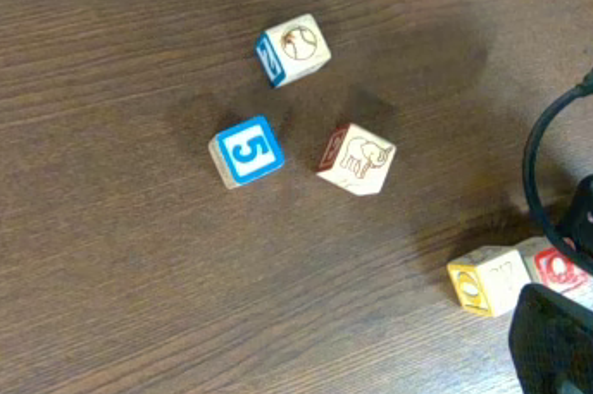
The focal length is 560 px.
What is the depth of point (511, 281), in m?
0.318
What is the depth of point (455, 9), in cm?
38.4
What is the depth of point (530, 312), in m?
0.089
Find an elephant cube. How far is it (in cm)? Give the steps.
Position in the image: (355, 160)
Edge pixels: (328, 146), (385, 174)
Apparent size = √((385 - 328)² + (174 - 146)²) = 64 px
Real size ≈ 3.6 cm
Depth = focal length × real size / apparent size = 560 × 3.6 / 64 = 31.5 cm
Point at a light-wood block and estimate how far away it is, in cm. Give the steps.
Position in the image: (490, 277)
Edge pixels: (457, 295), (525, 266)
Apparent size = √((525 - 457)² + (295 - 266)²) = 74 px
Real size ≈ 4.2 cm
Depth = focal length × real size / apparent size = 560 × 4.2 / 74 = 31.8 cm
